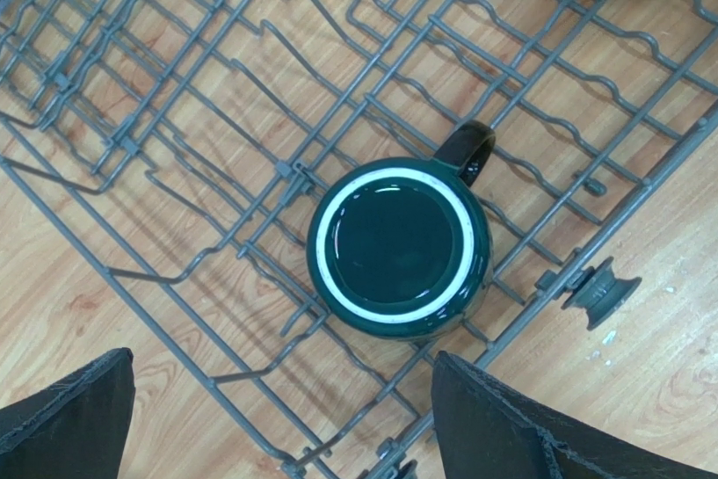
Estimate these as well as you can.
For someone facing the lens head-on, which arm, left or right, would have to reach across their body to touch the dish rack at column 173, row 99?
left
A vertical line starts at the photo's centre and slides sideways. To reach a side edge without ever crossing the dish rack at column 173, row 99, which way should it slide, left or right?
right
